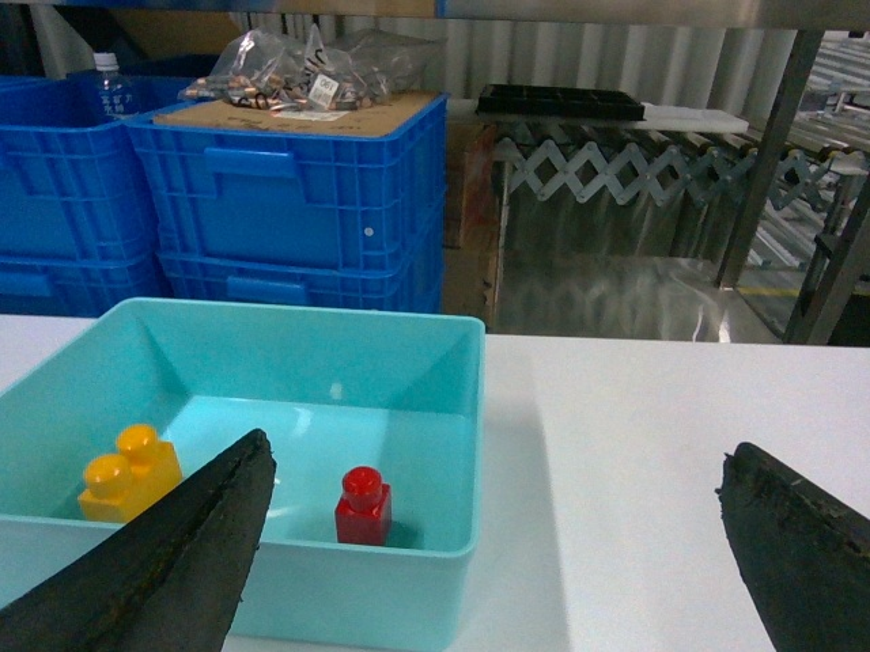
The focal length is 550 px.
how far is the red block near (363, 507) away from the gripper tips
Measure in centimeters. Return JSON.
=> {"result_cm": 26.9}
